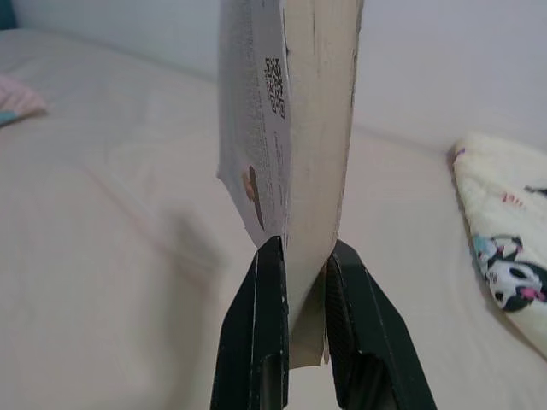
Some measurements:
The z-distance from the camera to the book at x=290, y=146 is 7.8 centimeters.
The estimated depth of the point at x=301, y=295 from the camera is 9.0 centimeters.
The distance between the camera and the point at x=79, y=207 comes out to 53.9 centimeters.
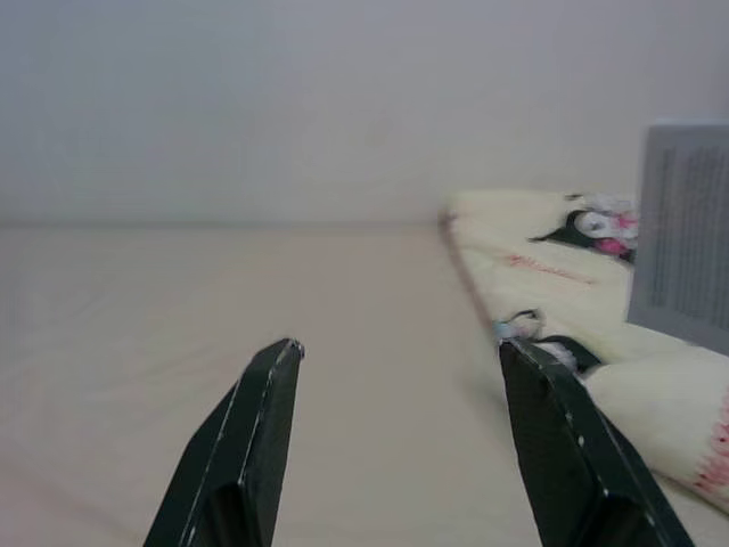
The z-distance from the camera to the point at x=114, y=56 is 80.1 centimeters.
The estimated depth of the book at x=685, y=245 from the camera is 29.9 centimeters.
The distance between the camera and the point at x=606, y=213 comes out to 91.7 centimeters.
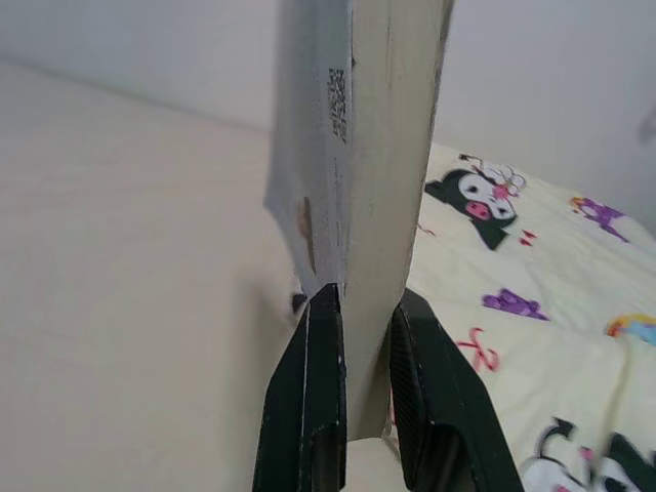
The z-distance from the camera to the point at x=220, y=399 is 43.9 centimeters.
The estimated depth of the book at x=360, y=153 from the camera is 7.5 centimeters.
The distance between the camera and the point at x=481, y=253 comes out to 67.8 centimeters.
